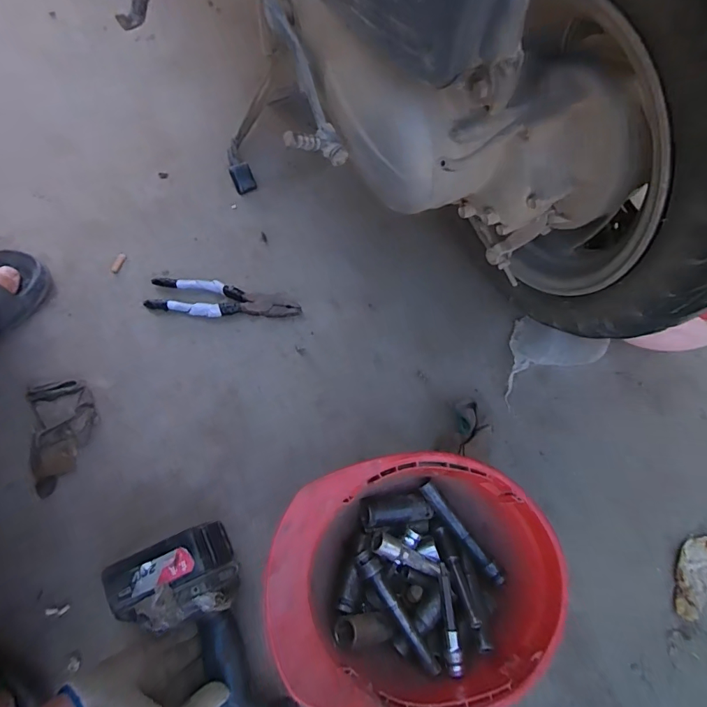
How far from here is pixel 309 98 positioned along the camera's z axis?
16.59 inches

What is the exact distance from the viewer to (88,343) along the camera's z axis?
0.597 metres

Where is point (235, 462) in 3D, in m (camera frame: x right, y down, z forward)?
(-0.144, 0.134, 0.548)

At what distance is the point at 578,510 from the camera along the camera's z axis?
0.540 meters

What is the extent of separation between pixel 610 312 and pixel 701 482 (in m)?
0.296

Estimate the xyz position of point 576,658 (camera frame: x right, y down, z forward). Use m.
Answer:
(0.243, 0.332, 0.474)

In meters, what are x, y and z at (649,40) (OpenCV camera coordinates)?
(0.193, -0.204, 0.300)

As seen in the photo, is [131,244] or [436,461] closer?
[436,461]

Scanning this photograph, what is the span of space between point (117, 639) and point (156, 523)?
4.70 inches

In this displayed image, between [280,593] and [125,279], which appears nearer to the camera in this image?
[280,593]

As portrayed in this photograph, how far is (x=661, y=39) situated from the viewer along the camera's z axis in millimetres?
295

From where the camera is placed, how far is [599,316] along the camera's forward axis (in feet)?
1.467

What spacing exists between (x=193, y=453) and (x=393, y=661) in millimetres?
320

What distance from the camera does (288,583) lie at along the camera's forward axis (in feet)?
1.199

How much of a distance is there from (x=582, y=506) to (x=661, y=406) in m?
0.184

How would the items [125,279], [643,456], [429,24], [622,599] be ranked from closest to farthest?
[429,24] < [622,599] < [643,456] < [125,279]

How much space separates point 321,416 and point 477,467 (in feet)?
0.700

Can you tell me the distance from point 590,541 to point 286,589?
37.3cm

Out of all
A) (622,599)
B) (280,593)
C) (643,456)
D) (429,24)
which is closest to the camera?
(429,24)

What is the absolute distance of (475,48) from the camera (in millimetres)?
273

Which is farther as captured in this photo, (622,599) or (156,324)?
(156,324)

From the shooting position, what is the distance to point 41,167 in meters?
0.675

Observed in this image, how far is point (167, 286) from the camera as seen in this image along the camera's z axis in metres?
0.624
